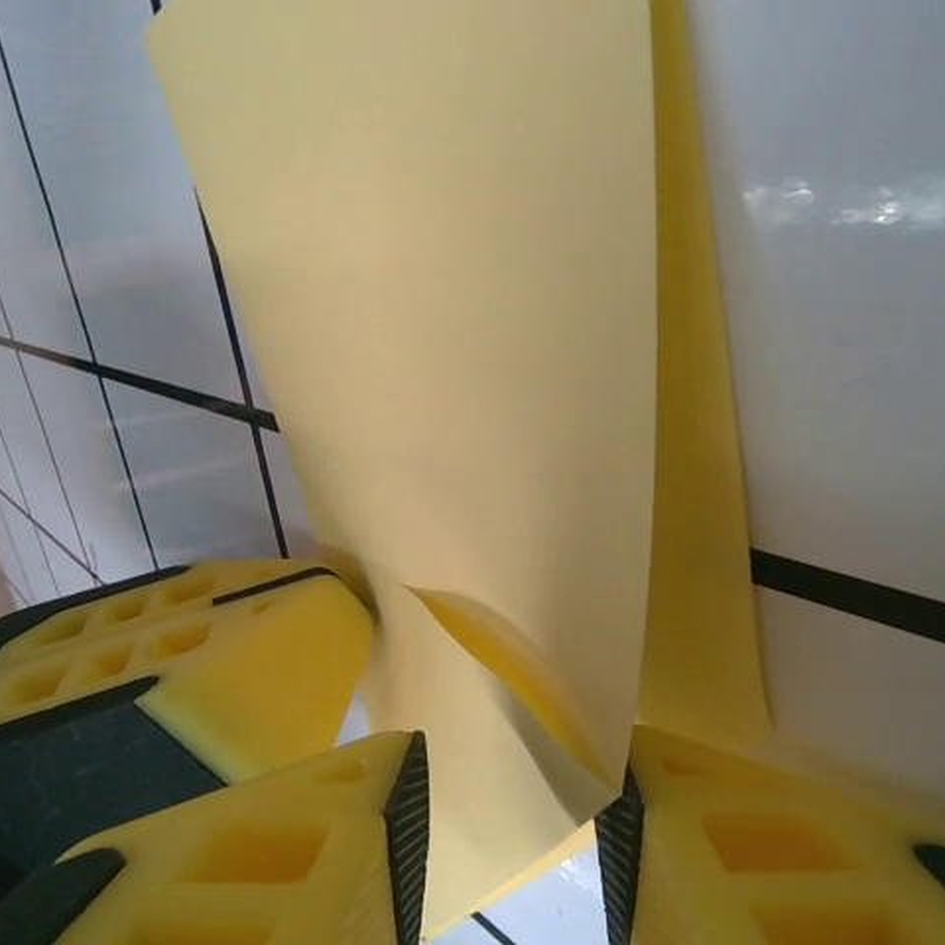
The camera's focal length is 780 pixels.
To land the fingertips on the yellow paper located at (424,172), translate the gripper 0.011 metres left, 0.064 metres up and 0.032 metres forward.
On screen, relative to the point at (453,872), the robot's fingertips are higher.
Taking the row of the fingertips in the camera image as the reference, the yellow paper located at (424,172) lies above it.
